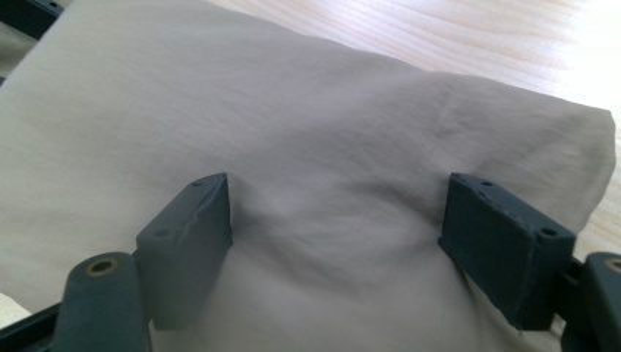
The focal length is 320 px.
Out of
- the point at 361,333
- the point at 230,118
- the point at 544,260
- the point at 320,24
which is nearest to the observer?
the point at 544,260

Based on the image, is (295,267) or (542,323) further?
(295,267)

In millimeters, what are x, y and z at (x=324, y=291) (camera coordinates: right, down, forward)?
(4, 33, 93)

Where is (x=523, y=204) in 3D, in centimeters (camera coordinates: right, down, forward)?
(5.2, 0.7, 7.7)

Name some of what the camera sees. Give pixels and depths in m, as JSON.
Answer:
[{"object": "cloth", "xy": [315, 160], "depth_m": 0.110}]

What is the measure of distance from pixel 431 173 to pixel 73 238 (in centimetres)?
12.0

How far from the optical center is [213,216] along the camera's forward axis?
3.26 inches

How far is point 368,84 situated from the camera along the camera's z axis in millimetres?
132

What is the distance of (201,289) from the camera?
0.076 metres

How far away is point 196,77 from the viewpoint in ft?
0.466

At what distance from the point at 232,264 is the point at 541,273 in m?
0.078

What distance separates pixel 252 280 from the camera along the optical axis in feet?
0.308

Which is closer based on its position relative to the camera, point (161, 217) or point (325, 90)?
point (161, 217)

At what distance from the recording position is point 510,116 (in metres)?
0.110

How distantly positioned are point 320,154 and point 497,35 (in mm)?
142

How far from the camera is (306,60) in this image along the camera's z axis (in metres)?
0.144

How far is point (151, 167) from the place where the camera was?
0.384ft

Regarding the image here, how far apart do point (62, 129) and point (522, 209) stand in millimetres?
163
